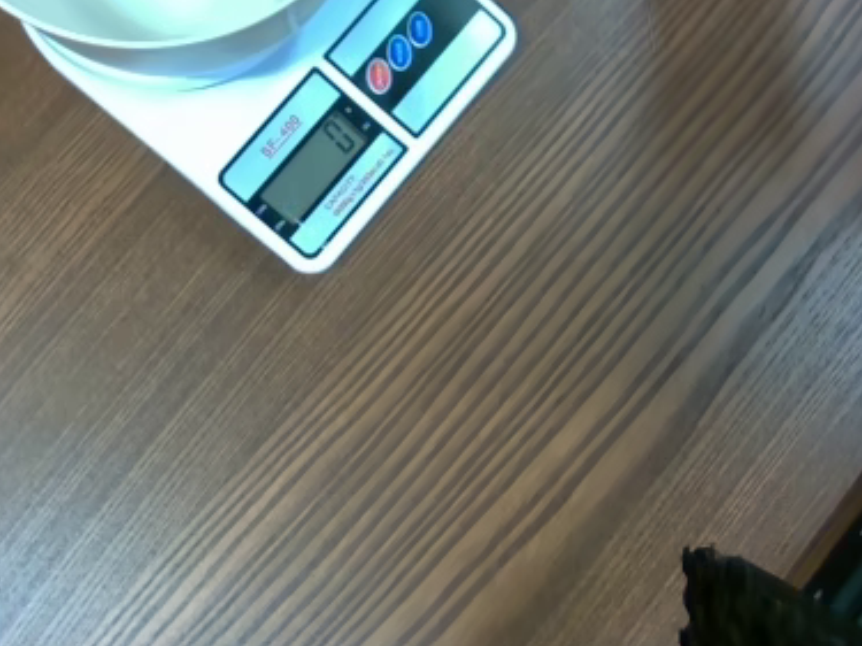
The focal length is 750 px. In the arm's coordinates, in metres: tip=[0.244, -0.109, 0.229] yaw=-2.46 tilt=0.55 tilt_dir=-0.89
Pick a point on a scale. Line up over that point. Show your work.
Scale: at (297, 139)
Where the gripper would land: (355, 449)
Gap right in the image ≈ -0.025 m
Gap up in the image ≈ 0.135 m
Image right, in the arm's axes = (cos(yaw), sin(yaw)) = (cos(-2.46), sin(-2.46)) = (-0.777, -0.630)
Image up, in the arm's axes = (-sin(yaw), cos(yaw)) = (0.630, -0.777)
Move = gap right × image right + gap up × image up = -0.025 × (-0.777, -0.630) + 0.135 × (0.630, -0.777) = (0.104, -0.089) m
New position = tip + move = (0.244, -0.109) + (0.104, -0.089) = (0.348, -0.198) m
Distance to move = √(0.104² + (-0.089)²) = 0.137 m
Lined up to begin with (within 0.02 m)? 0.137 ≥ 0.02, so no
